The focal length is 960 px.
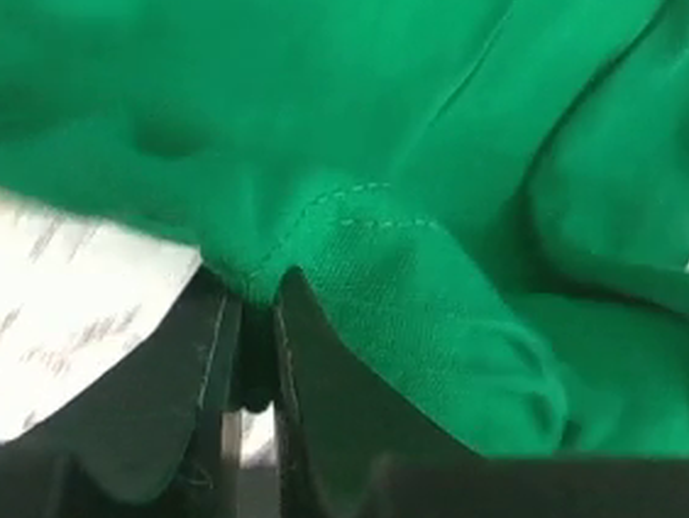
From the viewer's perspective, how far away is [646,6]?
26.1 centimetres

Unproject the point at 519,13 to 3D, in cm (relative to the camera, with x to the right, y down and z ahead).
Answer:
(4.3, -6.1, 23.8)

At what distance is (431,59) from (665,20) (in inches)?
3.08

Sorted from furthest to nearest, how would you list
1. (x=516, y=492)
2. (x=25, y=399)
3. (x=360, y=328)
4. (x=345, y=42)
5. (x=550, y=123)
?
(x=550, y=123) > (x=25, y=399) > (x=345, y=42) > (x=360, y=328) > (x=516, y=492)

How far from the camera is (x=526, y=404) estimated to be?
17.1cm

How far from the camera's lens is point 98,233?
0.220 metres

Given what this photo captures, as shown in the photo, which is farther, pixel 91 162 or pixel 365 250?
pixel 91 162

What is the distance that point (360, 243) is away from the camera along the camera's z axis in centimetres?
16.6

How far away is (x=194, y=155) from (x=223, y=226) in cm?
4.8

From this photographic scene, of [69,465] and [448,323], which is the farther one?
[448,323]

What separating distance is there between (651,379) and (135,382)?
18.1 centimetres

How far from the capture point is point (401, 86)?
235 millimetres

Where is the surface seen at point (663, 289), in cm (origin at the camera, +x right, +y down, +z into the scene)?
(8.5, 0.8, 26.7)

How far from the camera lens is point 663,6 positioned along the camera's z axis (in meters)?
0.267

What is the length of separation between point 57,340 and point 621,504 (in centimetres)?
21.9

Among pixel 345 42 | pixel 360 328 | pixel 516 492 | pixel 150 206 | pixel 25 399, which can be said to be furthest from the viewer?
pixel 25 399

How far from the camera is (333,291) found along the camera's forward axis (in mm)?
159

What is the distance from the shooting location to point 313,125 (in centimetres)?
22.9

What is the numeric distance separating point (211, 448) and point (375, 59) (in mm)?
160

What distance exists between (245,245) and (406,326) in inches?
1.17

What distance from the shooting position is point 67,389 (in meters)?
0.252

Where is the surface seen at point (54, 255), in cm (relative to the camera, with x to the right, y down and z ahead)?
(-6.7, -0.1, 21.8)

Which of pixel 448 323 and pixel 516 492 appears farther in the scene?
pixel 448 323
